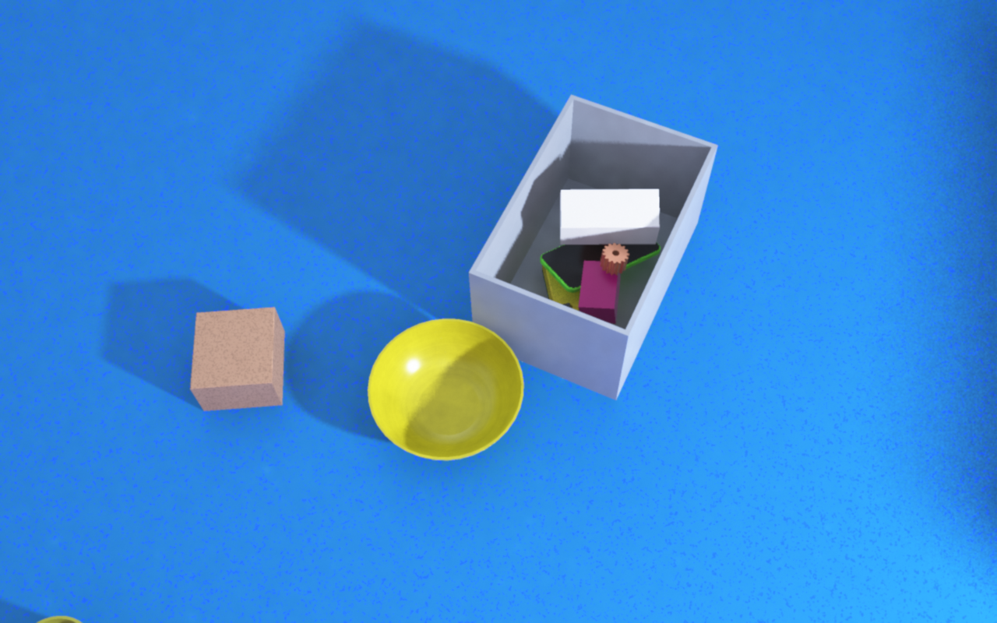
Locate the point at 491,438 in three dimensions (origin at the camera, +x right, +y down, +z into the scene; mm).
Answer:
(-8, 153, 1245)

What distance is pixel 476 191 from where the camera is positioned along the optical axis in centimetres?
147.0

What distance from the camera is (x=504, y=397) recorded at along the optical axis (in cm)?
128.2

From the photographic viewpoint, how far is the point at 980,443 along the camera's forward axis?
4.153 feet

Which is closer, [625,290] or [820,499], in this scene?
[820,499]

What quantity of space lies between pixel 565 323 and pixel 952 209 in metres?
0.628

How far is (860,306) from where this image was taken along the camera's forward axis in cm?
136.5

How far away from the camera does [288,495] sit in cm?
124.7

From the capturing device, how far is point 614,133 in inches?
53.14

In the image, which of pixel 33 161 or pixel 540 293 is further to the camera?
pixel 33 161

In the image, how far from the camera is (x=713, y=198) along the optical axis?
145.7cm

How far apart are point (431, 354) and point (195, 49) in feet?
2.227

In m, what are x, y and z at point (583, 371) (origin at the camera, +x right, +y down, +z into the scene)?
(0.105, 0.075, 1.279)

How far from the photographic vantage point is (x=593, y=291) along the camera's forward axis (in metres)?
1.265

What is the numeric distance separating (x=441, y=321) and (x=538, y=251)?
198mm

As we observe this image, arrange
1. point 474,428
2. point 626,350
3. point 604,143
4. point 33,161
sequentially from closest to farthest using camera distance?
point 626,350
point 474,428
point 604,143
point 33,161

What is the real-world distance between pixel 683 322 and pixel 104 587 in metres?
0.782

